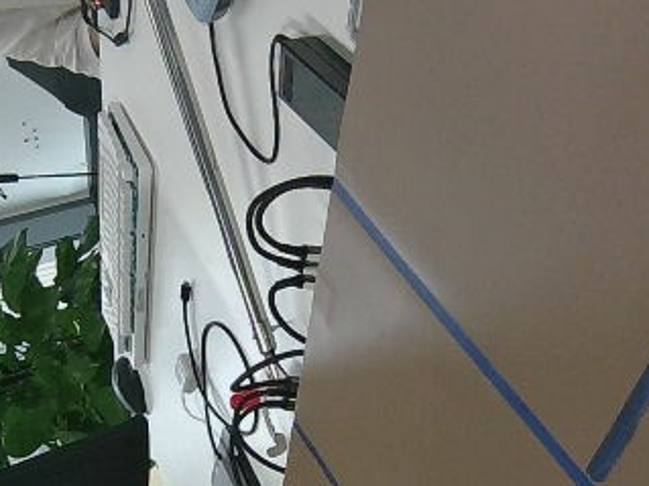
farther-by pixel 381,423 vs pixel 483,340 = 0.125 m.
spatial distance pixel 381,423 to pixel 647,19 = 0.334 m.
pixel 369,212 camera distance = 0.559 m.
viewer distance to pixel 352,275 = 0.597 m.
